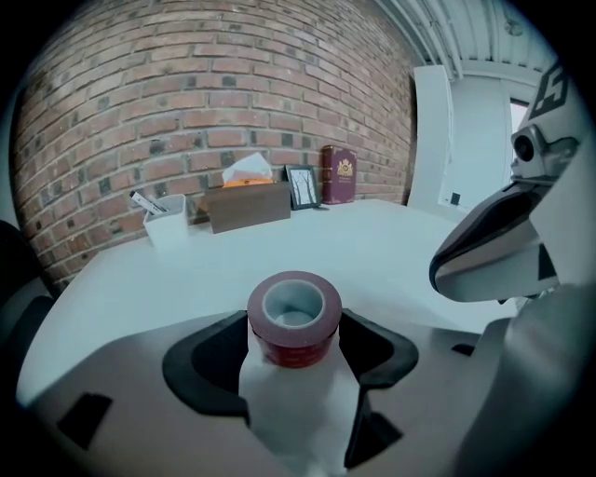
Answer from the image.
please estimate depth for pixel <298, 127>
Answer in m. 0.409 m.
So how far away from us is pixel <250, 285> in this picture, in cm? 16.5 cm.
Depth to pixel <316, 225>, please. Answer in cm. 34.5 cm.
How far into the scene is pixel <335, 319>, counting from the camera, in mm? 77 mm.
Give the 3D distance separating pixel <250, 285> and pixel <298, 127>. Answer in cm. 50.9 cm.
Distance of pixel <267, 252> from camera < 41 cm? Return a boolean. True
